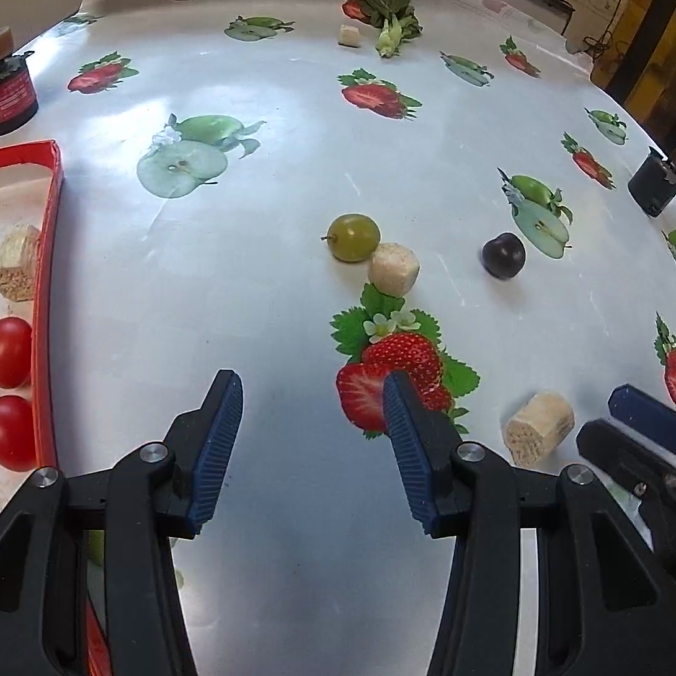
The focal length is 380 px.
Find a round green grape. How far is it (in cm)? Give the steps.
Position in the image: (354, 237)
Edge pixels: (341, 262), (363, 214)
Apparent size = √((363 − 341)² + (262 − 214)²) = 53 px
True size ≈ 2.8 cm
Distance = focal length × true size / apparent size = 380 × 2.8 / 53 = 20.1 cm
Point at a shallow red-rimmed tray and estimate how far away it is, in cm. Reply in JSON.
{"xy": [49, 247], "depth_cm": 16.7}
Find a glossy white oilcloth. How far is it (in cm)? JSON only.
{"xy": [269, 222], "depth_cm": 21.6}
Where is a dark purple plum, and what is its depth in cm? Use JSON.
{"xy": [503, 256], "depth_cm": 20.6}
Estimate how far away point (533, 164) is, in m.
0.31
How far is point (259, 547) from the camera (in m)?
0.13
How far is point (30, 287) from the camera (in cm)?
15.7
